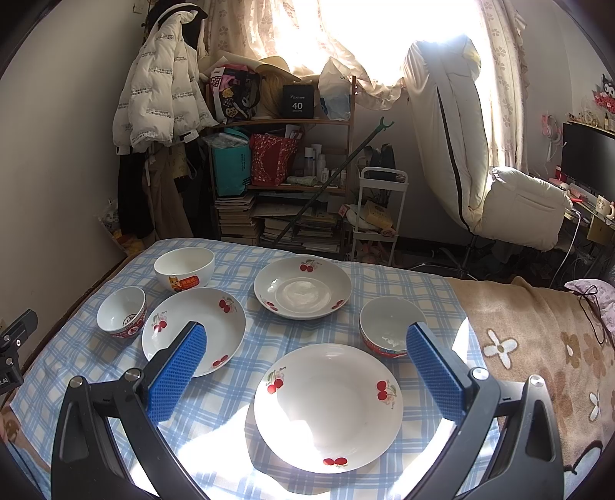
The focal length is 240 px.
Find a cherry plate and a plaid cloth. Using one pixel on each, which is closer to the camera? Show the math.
Cherry plate: pixel (302, 287), depth: about 47.9 cm
Plaid cloth: pixel (212, 433), depth: about 21.9 cm
Depths: 21.9 < 47.9
Closer: plaid cloth
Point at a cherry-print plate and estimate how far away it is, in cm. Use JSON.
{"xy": [329, 405], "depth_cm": 27.2}
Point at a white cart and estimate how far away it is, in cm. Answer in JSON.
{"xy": [400, 186], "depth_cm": 83.2}
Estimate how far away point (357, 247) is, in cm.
123.0
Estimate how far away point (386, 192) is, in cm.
108.9
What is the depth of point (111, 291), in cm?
42.8
